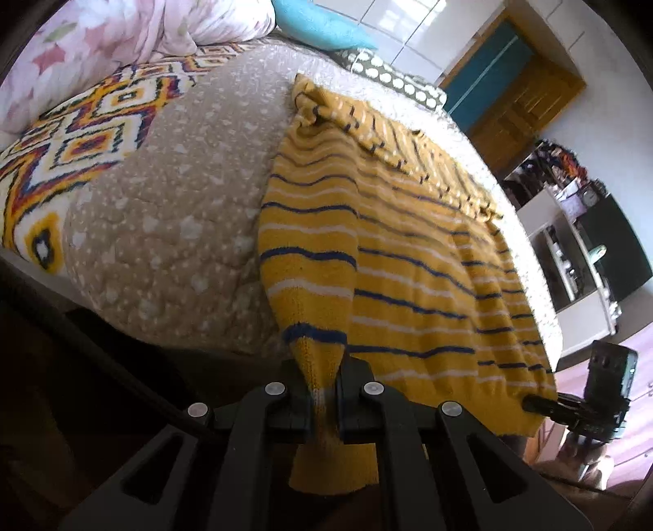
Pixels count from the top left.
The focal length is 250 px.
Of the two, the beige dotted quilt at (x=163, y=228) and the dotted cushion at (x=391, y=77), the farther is the dotted cushion.
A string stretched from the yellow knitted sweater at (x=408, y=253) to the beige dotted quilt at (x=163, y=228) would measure 0.19 meters.
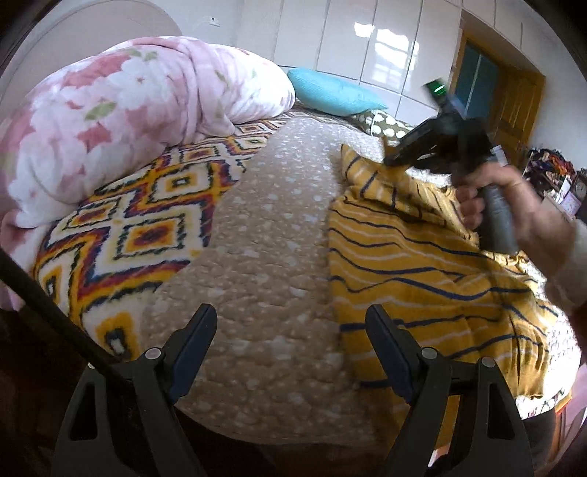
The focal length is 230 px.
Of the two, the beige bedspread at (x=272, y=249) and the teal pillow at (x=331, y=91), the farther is the teal pillow.
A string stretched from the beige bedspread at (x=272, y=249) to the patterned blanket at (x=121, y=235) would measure 0.17 meters.
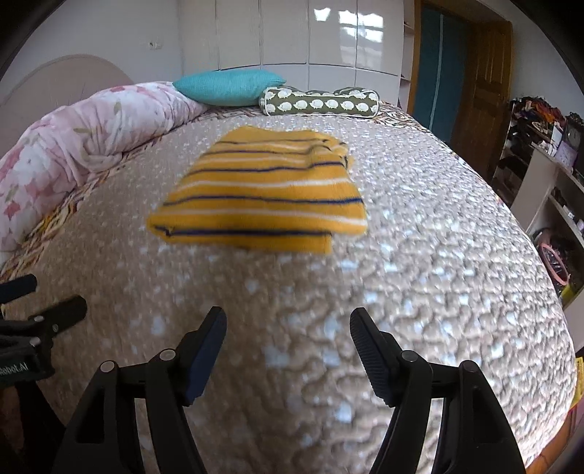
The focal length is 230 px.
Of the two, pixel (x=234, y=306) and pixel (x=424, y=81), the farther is pixel (x=424, y=81).
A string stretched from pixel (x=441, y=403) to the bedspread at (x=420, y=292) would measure 0.10 meters.
